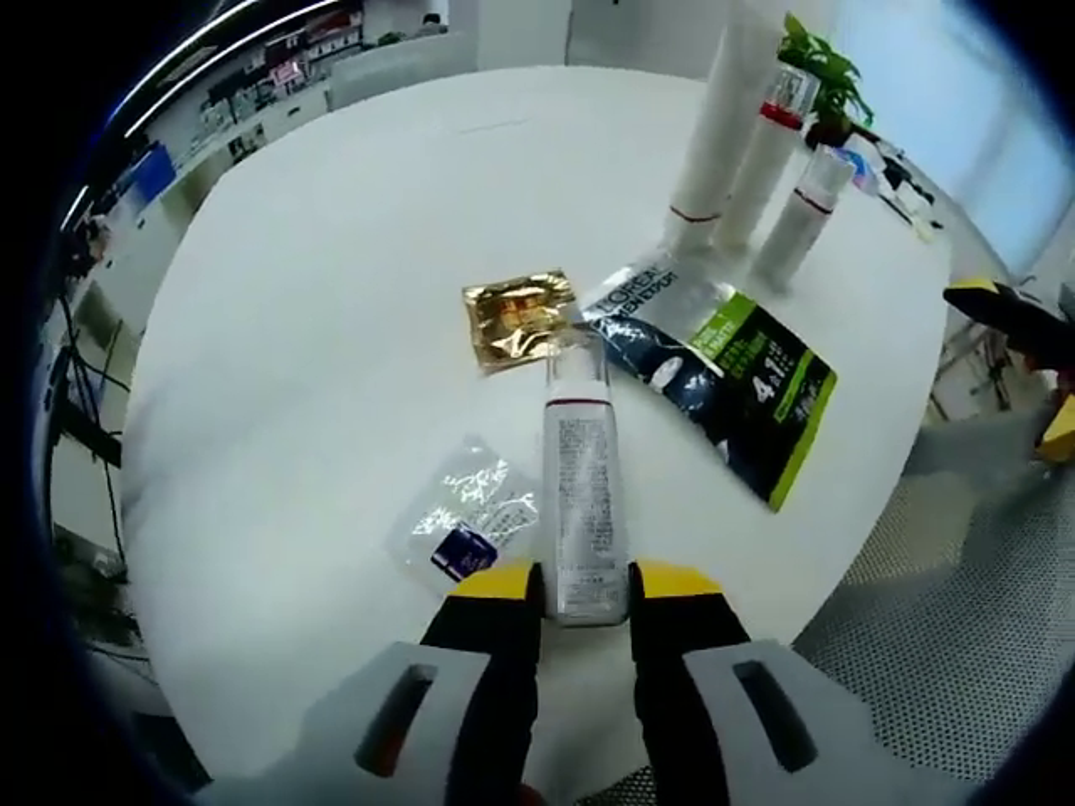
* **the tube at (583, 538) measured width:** 2.6 cm.
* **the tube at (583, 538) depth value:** 11.1 cm.
